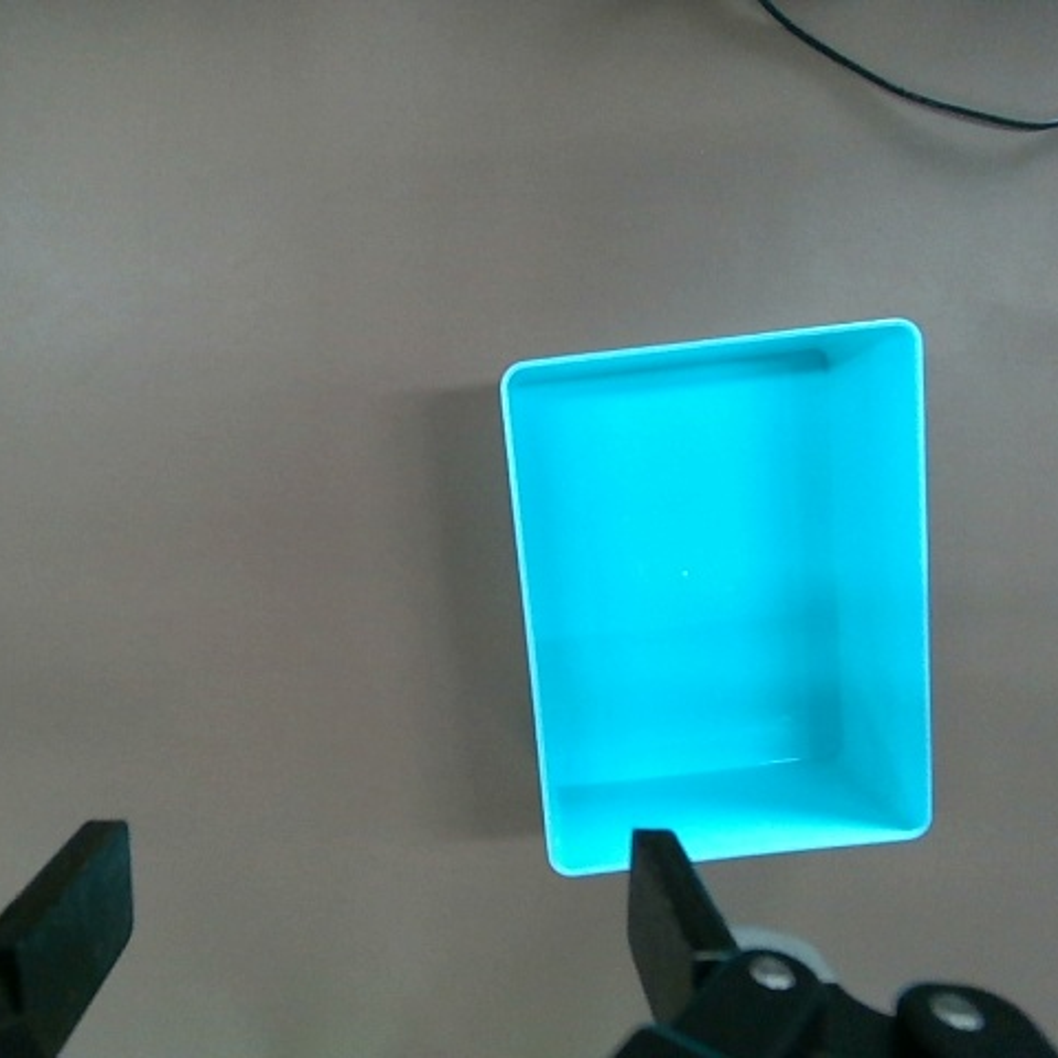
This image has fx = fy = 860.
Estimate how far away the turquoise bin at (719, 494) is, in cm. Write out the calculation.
Real size ≈ 25.6 cm
Opposite edges: (526, 618), (927, 577)
Size in the image = √((927 - 526)² + (618 - 577)²) = 403 px
Distance = focal length · real size / size in the image = 860 · 25.6 / 403 = 54.6 cm
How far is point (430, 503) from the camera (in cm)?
60.0
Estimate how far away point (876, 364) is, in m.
0.523
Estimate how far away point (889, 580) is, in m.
0.543
